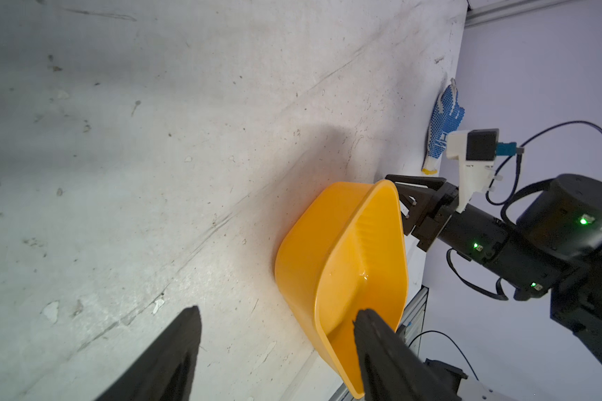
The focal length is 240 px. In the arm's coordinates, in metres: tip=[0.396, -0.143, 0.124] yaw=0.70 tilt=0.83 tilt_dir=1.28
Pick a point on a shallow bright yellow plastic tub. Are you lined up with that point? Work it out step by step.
Shallow bright yellow plastic tub: at (342, 273)
Spot straight below the gripper: (185, 257)
Offset right in the image: about 0.221 m
Offset up in the image: about -0.075 m
Image right, in the arm's axes = (cos(yaw), sin(yaw)) = (cos(0.70), sin(0.70)) = (0.765, 0.644)
Image up, in the arm's axes = (-sin(yaw), cos(yaw)) = (-0.644, 0.765)
Move = offset right * image right + offset up * image up = 0.221 * (0.765, 0.644) + (-0.075) * (-0.644, 0.765) = (0.217, 0.085) m
Target = tip + move = (0.396, -0.143) + (0.217, 0.085) = (0.613, -0.058) m
Distance to move = sqrt(0.217^2 + 0.085^2) = 0.233 m
Lined up (within 0.02 m)? 0.233 >= 0.02, so no
